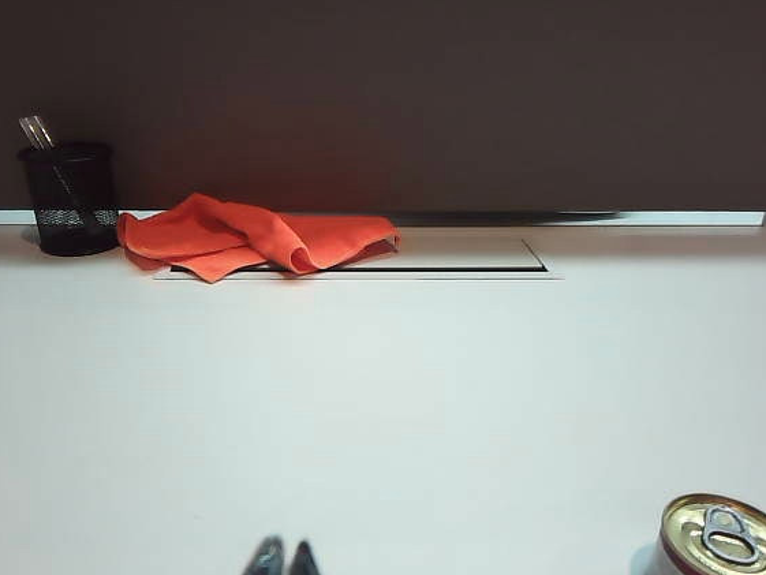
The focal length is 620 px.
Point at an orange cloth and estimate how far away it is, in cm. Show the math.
Position in the image: (213, 238)
Endpoints: (117, 226), (355, 257)
Size in the image = √((355 − 117)² + (257 − 226)²) = 240 px
True size ≈ 25.7 cm
Depth = focal length × true size ÷ size in the image = 620 × 25.7 ÷ 240 = 66.4 cm
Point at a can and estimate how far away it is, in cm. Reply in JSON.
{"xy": [710, 570], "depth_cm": 25.0}
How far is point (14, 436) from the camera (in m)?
0.381
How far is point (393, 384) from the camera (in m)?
0.435
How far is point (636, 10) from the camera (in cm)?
61.3
